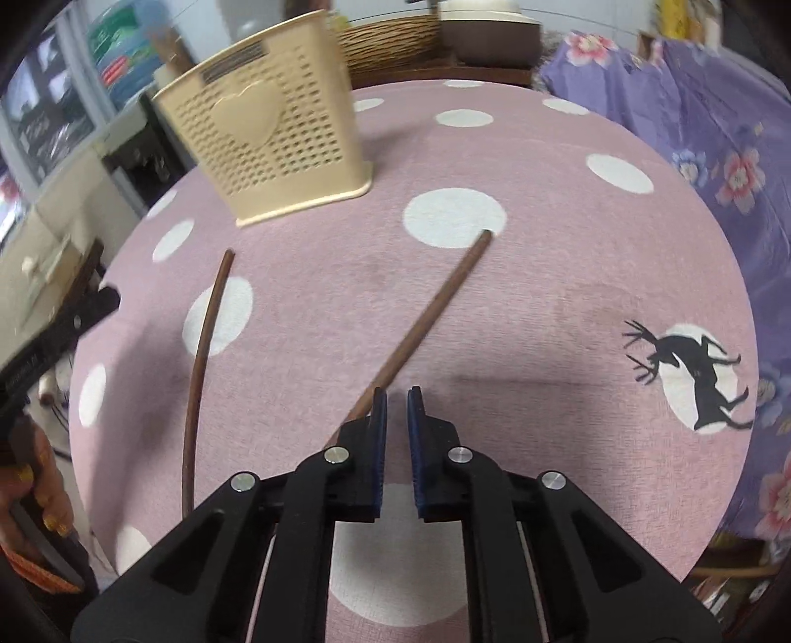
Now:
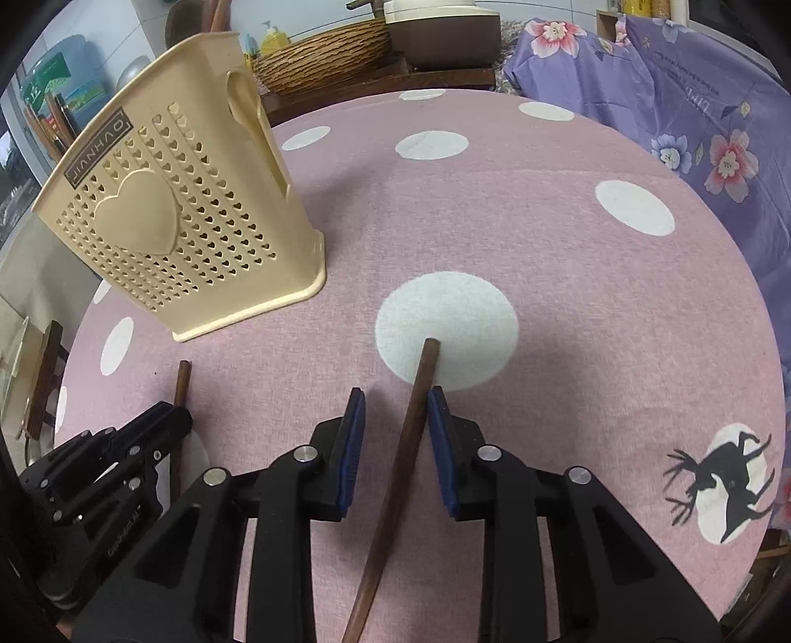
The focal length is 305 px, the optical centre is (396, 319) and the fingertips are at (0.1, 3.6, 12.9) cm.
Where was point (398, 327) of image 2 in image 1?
[421, 213]
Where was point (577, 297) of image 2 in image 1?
[554, 212]
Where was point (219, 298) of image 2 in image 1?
[288, 188]
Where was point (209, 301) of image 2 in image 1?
[279, 191]
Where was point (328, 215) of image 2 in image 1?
[377, 153]
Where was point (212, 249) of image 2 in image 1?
[296, 146]
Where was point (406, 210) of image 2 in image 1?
[437, 154]
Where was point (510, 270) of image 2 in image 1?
[506, 191]
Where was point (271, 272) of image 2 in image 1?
[334, 173]
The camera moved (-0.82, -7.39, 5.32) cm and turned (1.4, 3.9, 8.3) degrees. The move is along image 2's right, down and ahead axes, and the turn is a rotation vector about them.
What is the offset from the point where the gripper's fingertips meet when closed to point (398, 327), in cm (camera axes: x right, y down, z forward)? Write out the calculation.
Same point in image 1: (421, 213)
Lens distortion: small
Corrected for the turn = (421, 213) rotated by (-1.4, -3.9, -8.3) degrees = (385, 220)
Disparity in y = 220 - 327 = -107 px
Pixels from centre = 220 - 319 = -99 px
Depth = (focal length · move down - pixels from centre · move ahead) / disparity = (305 · (-7.39) - (-99) · 5.32) / (-107) = (-2253.95 - (-526.68)) / (-107) = -1727.27 / (-107) = 16.1 cm
Right of the camera = (x - centre x) · depth / focal length = (398 - 396) · 16.1 / 305 = 0.1 cm
Down from the camera = (y - centre y) · depth / focal length = (327 - 319) · 16.1 / 305 = 0.4 cm
From the fingertips = (right, down, depth) - fingertips = (0.1, 0.4, 16.1) - (0.1, 3.6, 12.9) = (0.0, -3.2, 3.2) cm
Between the fingers? no
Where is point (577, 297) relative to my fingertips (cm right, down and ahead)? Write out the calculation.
Same point in image 1: (554, 212)
Lens distortion: too large to triangulate
Depth by eye ≈ 14.0 cm
Right of the camera ≈ 9.5 cm
Down from the camera ≈ -1.2 cm
From the fingertips = (right, down, depth) - fingertips = (9.5, -1.2, 14.0) - (0.1, 3.6, 12.9) = (9.4, -4.8, 1.1) cm
Between the fingers? no
